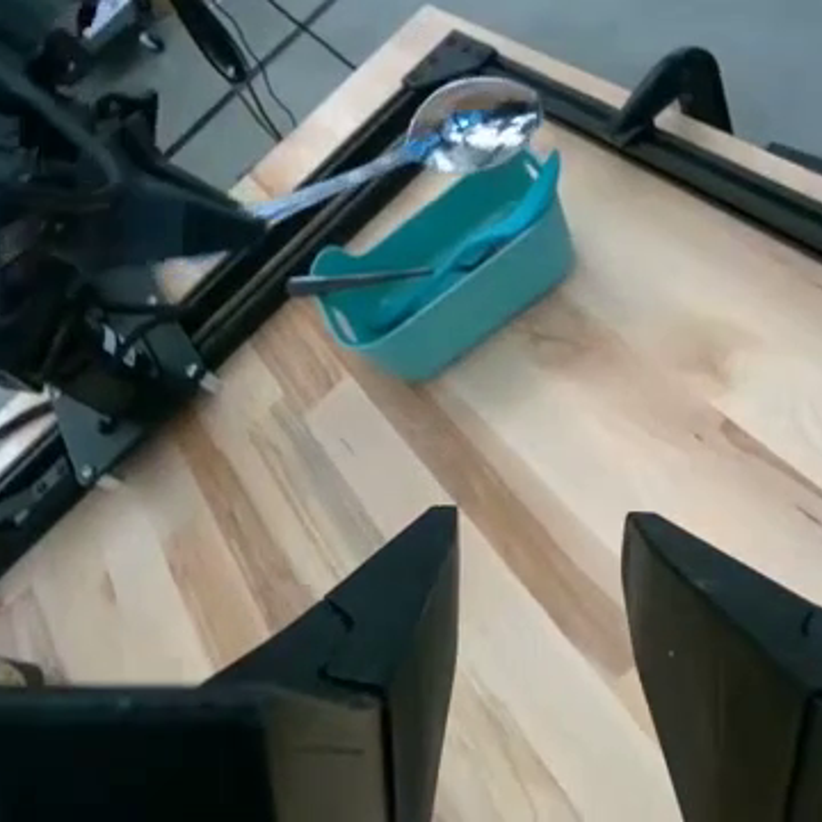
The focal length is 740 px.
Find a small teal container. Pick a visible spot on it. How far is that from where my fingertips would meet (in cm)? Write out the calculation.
Where the fingertips would meet: pixel (546, 540), depth ≈ 10.9 cm
Small teal container: pixel (412, 323), depth ≈ 41.7 cm
Forward = object depth − fingertip depth = 41.7 − 10.9 = 30.8 cm
Right of the fingertips ≈ -4.5 cm
Down from the fingertips ≈ -6.9 cm
Total distance = √(forward² + right² + down²) = √(30.8² + (-4.5)² + (-6.9)²) = 31.9 cm
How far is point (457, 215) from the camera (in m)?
0.493
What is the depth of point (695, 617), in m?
0.077
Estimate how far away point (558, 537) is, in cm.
38.0
